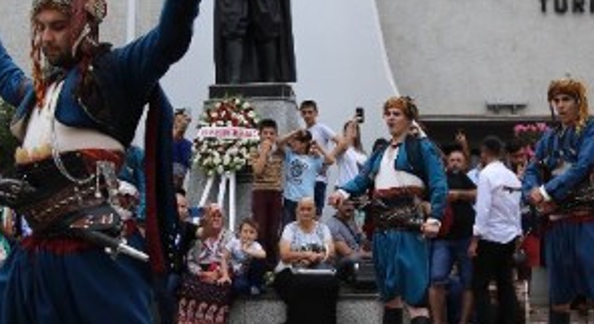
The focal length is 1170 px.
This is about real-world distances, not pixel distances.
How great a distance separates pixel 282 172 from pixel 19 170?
355 inches

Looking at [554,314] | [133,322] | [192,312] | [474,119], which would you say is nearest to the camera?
[133,322]

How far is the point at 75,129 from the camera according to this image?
14.3 ft

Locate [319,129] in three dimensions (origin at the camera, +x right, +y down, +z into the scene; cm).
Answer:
(28, -41, 1478)

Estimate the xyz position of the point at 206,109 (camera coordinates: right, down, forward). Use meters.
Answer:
(-1.07, -0.62, 13.81)

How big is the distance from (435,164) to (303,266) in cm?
310

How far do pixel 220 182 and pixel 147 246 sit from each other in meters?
9.12

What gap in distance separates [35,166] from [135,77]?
0.51 metres

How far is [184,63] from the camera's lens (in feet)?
66.4

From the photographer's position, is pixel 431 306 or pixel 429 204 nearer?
pixel 429 204

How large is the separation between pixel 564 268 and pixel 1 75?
4593 millimetres

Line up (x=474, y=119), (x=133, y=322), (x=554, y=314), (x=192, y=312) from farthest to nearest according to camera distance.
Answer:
(x=474, y=119) → (x=192, y=312) → (x=554, y=314) → (x=133, y=322)

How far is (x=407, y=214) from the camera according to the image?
29.4 ft

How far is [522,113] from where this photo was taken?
68.6ft

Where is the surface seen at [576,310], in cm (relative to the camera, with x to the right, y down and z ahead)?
(321, 171, 1352)

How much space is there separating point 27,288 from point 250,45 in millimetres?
10586

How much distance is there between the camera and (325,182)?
46.9ft

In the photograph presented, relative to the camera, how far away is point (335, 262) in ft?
39.8

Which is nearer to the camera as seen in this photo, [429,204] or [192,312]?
[429,204]

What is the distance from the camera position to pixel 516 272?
1284 cm

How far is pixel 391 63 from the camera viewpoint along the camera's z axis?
836 inches

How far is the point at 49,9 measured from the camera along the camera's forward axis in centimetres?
442

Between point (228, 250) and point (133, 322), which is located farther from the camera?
point (228, 250)
